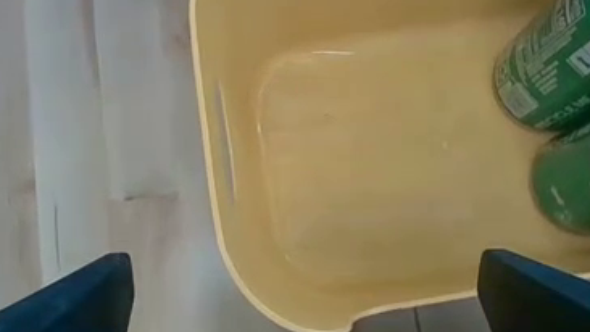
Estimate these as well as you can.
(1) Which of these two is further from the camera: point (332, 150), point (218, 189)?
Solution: point (332, 150)
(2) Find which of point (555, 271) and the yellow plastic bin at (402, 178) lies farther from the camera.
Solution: the yellow plastic bin at (402, 178)
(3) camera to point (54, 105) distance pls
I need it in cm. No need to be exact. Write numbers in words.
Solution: thirty-three centimetres
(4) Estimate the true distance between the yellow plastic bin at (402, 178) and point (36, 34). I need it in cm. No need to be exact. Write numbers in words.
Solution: twenty-six centimetres
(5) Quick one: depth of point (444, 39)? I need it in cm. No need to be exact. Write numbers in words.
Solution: thirty-four centimetres
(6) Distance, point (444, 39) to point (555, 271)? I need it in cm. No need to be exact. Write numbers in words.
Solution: twenty-seven centimetres
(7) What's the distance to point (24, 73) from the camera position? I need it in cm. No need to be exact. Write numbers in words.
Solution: thirty-four centimetres
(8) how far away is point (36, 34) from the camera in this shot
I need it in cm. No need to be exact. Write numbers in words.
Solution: thirty-four centimetres
